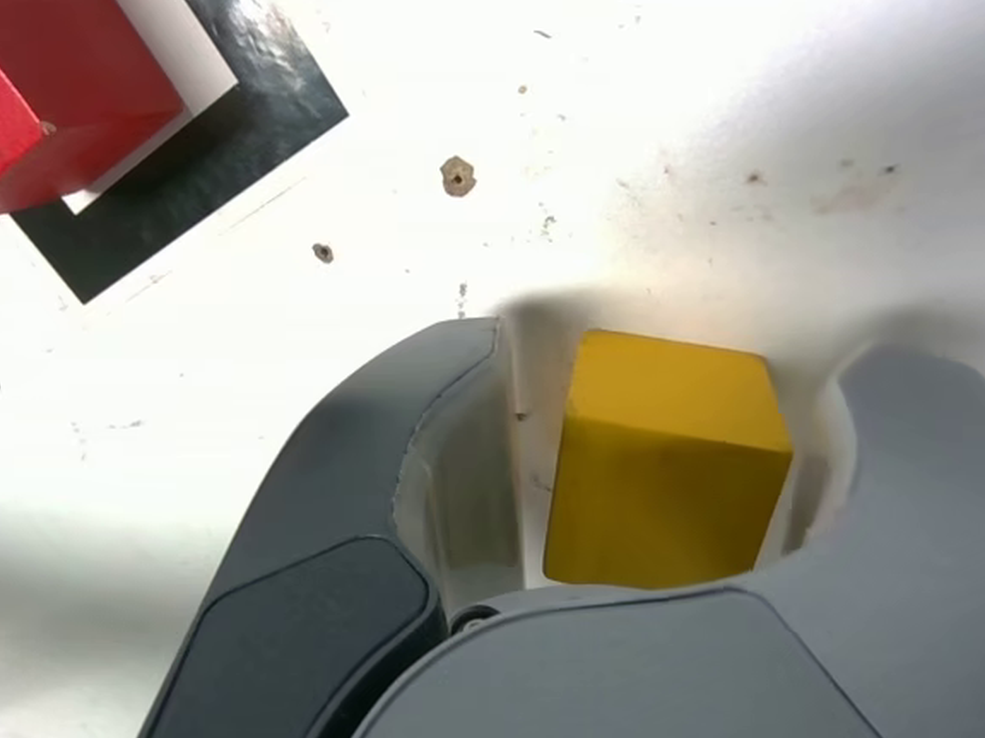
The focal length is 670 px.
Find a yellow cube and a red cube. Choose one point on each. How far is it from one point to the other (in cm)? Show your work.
Yellow cube: pixel (667, 463), depth ≈ 11.6 cm
Red cube: pixel (43, 96), depth ≈ 11.7 cm
Difference across the image ≈ 12.7 cm
Depth difference = 11.7 − 11.6 = 0.1 cm
Distance = √(difference across the image² + depth difference²) = √(12.7² + 0.1²) = 12.7 cm
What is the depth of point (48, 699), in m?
0.288
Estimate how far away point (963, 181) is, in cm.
12.5
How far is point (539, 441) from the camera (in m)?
0.172
